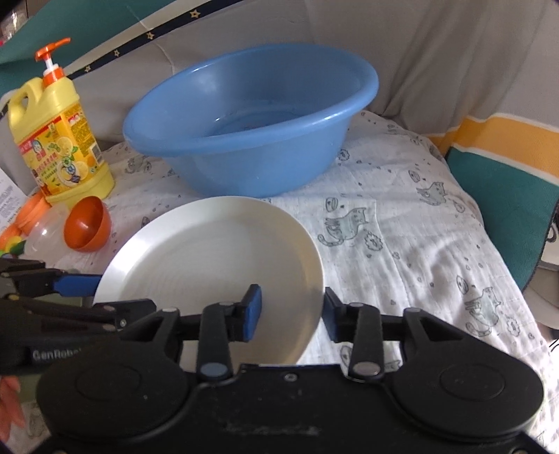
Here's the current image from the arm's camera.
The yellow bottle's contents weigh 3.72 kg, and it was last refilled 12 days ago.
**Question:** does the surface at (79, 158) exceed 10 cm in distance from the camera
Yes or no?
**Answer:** Yes.

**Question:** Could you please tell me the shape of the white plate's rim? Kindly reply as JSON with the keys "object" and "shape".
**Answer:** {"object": "white plate", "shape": "round"}

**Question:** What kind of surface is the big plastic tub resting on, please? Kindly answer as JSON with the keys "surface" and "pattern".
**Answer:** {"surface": "white cloth", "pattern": "grey cartoon animal drawings"}

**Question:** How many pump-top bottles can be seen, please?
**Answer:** One bottle

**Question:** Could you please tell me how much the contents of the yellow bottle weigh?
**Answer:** 3.72 kg

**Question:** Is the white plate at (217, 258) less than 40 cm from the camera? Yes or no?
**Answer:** Yes.

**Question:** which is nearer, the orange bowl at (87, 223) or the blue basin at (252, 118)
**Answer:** The orange bowl.

